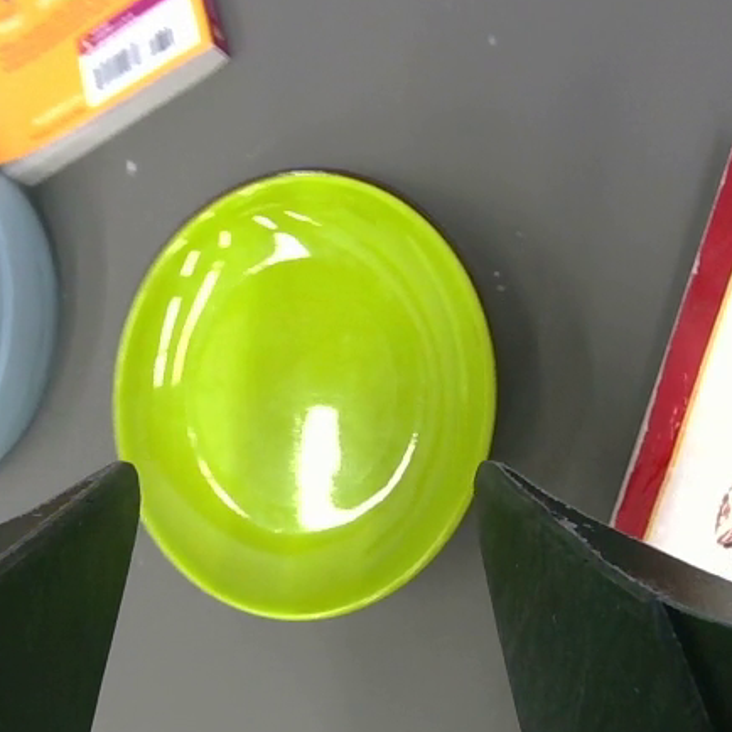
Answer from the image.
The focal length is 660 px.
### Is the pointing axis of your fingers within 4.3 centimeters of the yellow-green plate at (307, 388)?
no

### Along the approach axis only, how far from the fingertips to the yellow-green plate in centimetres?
To be level with the yellow-green plate, the gripper must still advance 7.6 centimeters.

